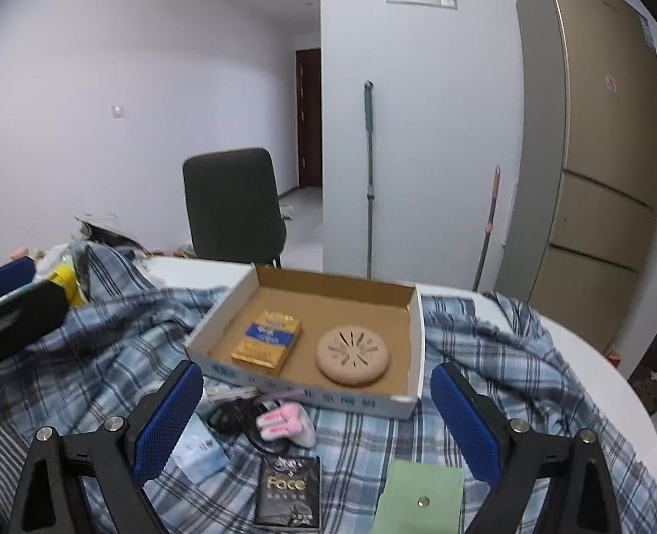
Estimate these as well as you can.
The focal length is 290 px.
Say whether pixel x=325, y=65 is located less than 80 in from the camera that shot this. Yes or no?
yes
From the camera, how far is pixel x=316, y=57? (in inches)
approximately 126 in
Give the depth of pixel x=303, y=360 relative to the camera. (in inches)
approximately 12 in
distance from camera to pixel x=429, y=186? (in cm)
approximately 125 cm
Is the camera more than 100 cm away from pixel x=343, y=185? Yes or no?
yes
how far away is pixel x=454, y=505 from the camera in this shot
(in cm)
approximately 15 cm
